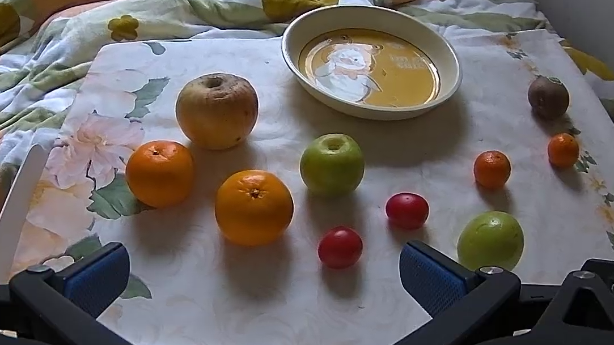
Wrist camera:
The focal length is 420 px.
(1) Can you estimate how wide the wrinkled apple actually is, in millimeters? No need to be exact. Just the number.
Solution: 71
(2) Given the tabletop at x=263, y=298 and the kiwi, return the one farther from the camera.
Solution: kiwi
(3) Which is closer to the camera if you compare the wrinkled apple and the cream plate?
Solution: wrinkled apple
